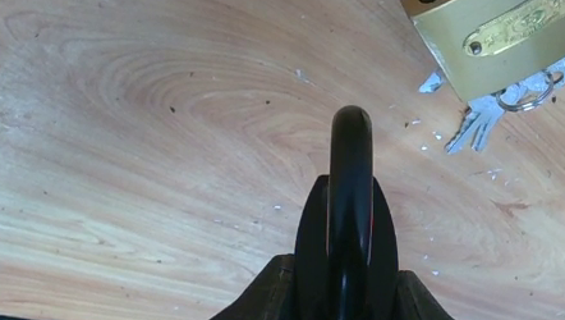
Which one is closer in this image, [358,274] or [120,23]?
[358,274]

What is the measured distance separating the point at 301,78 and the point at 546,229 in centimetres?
19.8

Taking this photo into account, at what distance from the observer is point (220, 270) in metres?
0.28

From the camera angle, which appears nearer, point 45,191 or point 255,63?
point 255,63

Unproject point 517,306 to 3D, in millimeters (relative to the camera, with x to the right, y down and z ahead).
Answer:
(179, 111, 396)

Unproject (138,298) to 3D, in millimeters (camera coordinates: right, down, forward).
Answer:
(-73, 71, 286)

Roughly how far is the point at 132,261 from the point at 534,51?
18.9 cm

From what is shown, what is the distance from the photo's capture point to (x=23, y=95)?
172 mm

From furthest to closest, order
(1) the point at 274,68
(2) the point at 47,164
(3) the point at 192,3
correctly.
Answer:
(2) the point at 47,164, (1) the point at 274,68, (3) the point at 192,3

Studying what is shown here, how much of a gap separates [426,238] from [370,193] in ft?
0.61

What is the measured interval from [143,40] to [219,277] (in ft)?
0.49

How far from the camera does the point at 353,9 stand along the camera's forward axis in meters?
0.16

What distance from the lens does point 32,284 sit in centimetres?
25.8

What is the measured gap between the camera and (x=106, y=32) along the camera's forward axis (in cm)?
15.8

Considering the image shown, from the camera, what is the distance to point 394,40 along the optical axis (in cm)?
17.4

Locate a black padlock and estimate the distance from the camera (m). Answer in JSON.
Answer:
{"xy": [347, 242], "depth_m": 0.109}

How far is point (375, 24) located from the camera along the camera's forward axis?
168 mm

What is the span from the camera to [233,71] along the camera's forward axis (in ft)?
0.57
